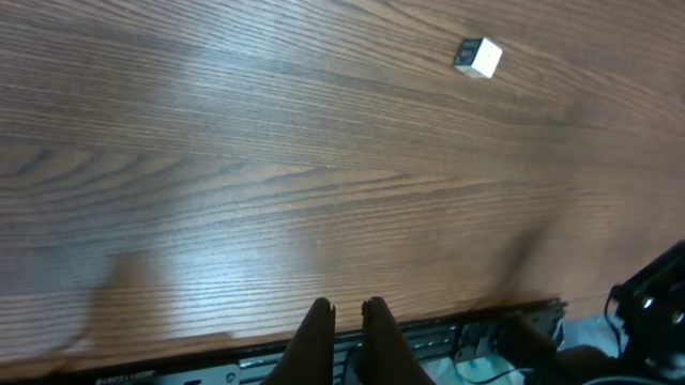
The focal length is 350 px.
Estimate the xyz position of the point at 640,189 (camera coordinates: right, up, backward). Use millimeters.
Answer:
(525, 6, -608)

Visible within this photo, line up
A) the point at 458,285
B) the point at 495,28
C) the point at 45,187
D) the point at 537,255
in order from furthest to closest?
the point at 537,255 > the point at 458,285 > the point at 495,28 > the point at 45,187

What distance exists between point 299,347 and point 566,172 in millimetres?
559

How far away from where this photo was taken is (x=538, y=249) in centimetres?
54.1

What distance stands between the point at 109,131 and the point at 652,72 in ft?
2.307

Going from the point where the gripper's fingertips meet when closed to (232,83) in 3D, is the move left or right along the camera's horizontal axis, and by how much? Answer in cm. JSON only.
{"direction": "left", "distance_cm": 9.2}

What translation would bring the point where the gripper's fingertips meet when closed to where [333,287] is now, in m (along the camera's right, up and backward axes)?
(-0.011, -0.074, -0.305)

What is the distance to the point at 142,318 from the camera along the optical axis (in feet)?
1.055

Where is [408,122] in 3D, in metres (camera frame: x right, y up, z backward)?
(0.069, 0.076, -0.372)

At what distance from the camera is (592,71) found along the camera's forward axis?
0.463 m

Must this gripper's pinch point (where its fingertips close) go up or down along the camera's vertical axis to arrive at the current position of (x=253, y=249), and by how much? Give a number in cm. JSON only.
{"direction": "down", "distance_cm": 2.2}

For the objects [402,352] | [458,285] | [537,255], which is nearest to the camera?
[402,352]

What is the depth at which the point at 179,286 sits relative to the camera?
326 millimetres

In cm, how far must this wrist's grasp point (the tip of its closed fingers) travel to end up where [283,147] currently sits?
24.9

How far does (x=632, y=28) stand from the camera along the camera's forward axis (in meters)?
0.467

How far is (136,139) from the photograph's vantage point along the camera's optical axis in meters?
0.274

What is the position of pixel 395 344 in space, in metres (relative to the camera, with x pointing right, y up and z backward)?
(0.010, -0.030, -0.068)

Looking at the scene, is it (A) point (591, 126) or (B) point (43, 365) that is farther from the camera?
(A) point (591, 126)

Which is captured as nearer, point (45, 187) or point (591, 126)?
point (45, 187)

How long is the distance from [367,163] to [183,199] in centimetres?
18.1

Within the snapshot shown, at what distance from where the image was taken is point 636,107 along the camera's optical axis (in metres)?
0.528

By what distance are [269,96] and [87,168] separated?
154 millimetres

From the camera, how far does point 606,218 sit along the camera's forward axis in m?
0.592

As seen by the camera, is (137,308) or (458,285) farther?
(458,285)

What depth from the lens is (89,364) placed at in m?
0.311

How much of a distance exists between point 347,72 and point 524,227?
0.359 metres

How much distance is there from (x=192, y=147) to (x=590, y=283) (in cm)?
71.2
